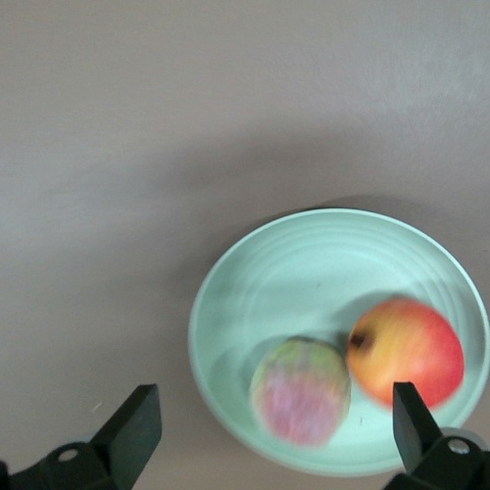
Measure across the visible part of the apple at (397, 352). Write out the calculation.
Physical size ≈ 7.8 cm
Opposite edges: (346, 352), (462, 352)
Size in the image = 462 - 346 = 116 px
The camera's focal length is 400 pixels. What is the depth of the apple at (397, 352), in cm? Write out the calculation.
Distance from the camera = focal length × physical size / size in the image = 400 × 7.8 / 116 = 26.9 cm
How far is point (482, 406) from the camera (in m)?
0.34
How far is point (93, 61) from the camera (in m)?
0.29
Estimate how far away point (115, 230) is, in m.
0.33
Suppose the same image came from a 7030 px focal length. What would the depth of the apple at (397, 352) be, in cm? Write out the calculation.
Distance from the camera = focal length × physical size / size in the image = 7030 × 7.8 / 116 = 472.7 cm
